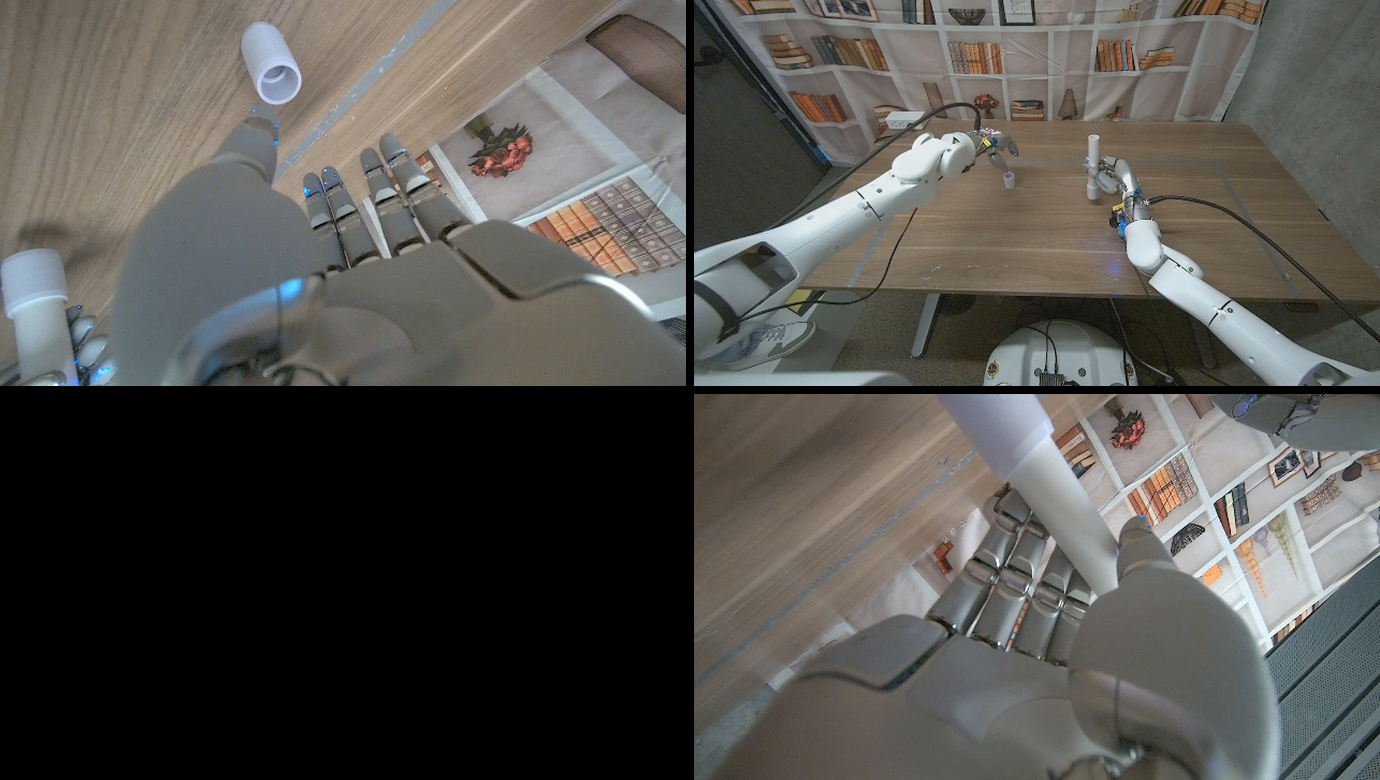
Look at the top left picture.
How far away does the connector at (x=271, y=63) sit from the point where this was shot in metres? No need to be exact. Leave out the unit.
0.16
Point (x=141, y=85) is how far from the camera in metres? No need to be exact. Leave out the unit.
0.17
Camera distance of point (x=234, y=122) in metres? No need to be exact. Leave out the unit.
0.24
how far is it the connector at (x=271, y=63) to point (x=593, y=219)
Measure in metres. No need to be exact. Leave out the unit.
0.45
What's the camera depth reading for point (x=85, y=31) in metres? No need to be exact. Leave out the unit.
0.14
